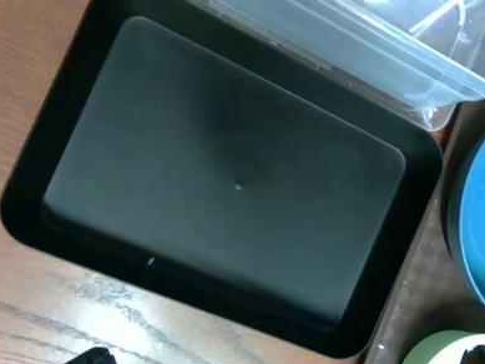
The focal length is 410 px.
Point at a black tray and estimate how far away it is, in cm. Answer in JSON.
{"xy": [218, 180], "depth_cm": 31.5}
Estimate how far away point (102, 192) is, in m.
0.30
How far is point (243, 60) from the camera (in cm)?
31.1
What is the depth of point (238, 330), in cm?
32.8
